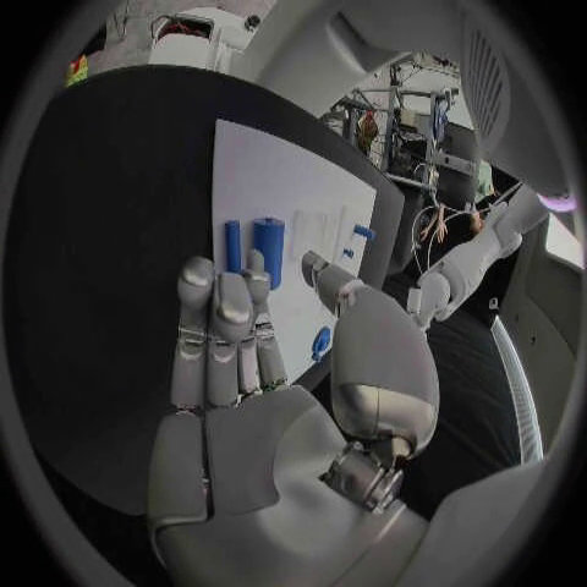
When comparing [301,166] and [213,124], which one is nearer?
[213,124]

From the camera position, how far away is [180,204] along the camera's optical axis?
117mm

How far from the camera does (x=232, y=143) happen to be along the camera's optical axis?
12.2 cm

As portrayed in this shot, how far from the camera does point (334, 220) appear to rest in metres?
0.266

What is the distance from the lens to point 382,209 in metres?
0.417

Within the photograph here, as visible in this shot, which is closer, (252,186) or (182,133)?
(182,133)

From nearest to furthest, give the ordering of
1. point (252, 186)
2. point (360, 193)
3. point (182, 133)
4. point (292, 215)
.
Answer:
point (182, 133) < point (252, 186) < point (292, 215) < point (360, 193)

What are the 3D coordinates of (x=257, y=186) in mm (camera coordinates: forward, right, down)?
(156, -33, -88)

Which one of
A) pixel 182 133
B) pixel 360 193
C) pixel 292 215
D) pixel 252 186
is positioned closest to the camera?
pixel 182 133

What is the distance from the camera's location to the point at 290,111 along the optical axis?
146mm

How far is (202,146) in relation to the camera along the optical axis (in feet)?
0.359

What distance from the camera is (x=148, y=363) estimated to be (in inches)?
5.41

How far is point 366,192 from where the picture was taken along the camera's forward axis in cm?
31.4

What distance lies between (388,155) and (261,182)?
4.516 feet

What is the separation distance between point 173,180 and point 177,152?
0.020 meters

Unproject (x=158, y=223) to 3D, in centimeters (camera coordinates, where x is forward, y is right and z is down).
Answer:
(10.9, -11.1, -4.7)

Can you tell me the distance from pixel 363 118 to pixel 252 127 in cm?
171.2

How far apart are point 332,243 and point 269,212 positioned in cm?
14.5

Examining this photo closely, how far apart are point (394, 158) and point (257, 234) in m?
1.488

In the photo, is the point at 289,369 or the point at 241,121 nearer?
the point at 241,121

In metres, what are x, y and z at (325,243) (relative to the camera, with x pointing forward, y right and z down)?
(0.272, 0.063, -0.066)

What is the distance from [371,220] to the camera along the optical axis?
15.06 inches

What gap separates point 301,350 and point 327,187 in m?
0.262
